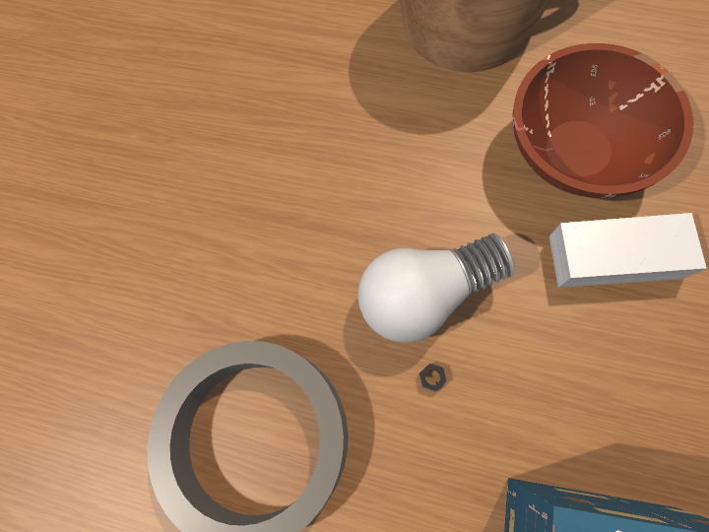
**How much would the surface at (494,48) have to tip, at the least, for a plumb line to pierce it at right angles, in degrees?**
85

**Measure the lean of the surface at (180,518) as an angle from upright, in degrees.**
90

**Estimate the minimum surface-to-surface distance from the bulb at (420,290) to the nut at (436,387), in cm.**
1.6

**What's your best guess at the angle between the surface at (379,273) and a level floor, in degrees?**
36

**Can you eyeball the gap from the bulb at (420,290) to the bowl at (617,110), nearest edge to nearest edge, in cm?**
4.1

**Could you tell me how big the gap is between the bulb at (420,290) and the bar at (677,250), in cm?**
3.0

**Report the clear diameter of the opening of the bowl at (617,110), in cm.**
8.3

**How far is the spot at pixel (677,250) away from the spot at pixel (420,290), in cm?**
13.9

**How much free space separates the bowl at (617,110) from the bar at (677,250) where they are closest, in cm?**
1.1

